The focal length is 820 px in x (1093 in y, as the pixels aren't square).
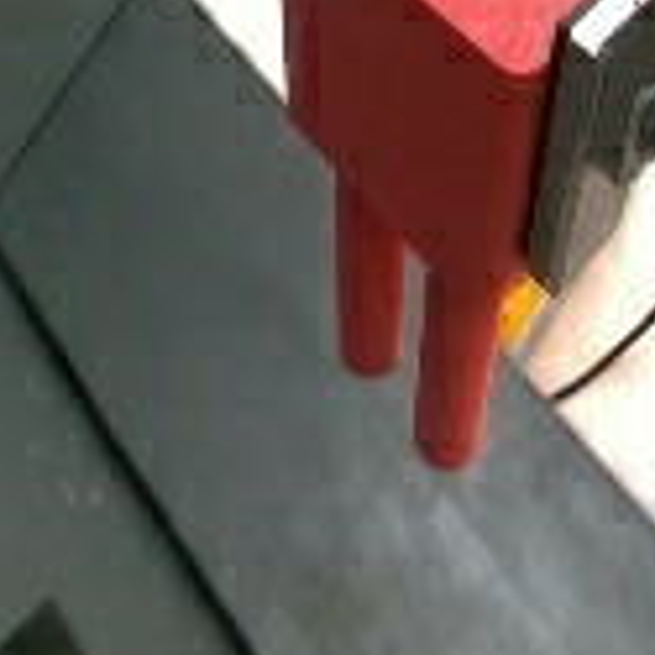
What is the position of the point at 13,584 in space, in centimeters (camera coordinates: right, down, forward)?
(-13.0, 8.0, 35.4)

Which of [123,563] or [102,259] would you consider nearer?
[123,563]

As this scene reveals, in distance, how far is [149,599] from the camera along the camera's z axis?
1.315 feet

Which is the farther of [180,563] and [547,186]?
[180,563]

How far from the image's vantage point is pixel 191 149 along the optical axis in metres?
0.55

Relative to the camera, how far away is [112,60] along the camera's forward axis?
589mm

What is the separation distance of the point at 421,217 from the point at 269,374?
0.35m

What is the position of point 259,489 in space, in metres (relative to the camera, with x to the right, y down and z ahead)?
(-0.035, 0.065, 0.445)

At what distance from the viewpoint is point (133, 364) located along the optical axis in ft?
1.57

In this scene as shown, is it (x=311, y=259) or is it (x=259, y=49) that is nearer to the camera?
(x=311, y=259)

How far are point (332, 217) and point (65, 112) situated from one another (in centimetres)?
19.1

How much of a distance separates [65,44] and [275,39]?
0.17m

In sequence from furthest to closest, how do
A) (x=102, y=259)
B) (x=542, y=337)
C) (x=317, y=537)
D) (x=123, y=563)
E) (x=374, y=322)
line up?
(x=542, y=337) → (x=102, y=259) → (x=317, y=537) → (x=123, y=563) → (x=374, y=322)

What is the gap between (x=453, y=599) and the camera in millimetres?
422

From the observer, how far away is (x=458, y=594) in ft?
1.39

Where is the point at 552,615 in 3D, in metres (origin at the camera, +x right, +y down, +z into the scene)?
(0.116, 0.111, 0.420)

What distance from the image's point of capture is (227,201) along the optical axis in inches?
21.06

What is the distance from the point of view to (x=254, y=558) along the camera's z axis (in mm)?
427

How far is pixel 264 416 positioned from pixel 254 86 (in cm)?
20.6

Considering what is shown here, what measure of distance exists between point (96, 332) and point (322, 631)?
0.19 meters

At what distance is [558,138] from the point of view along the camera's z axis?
0.11m

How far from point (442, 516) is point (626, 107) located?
13.89 inches

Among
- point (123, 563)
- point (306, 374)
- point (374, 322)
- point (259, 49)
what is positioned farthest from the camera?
point (259, 49)
